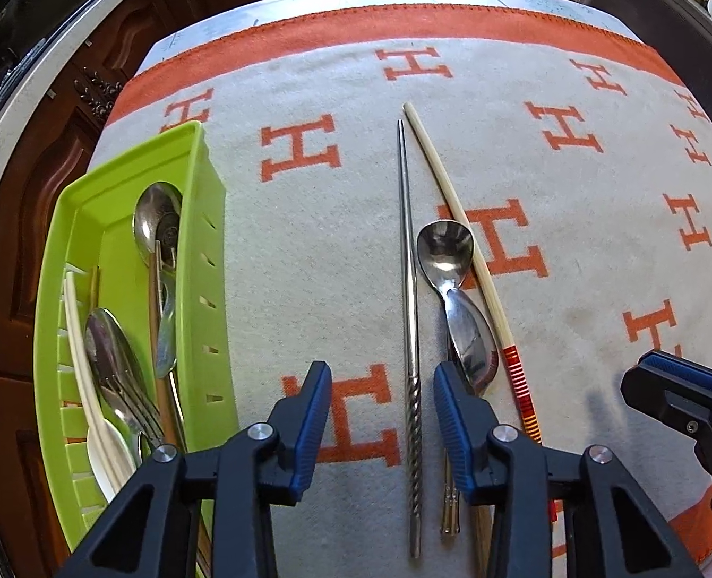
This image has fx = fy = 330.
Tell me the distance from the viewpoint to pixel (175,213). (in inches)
6.2 inches
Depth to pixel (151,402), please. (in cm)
13.2 centimeters
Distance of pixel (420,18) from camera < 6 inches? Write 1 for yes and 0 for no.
0
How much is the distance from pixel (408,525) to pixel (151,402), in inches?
5.3 inches
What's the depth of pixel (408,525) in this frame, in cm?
11.6 centimeters
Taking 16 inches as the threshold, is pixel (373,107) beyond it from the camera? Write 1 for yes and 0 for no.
0
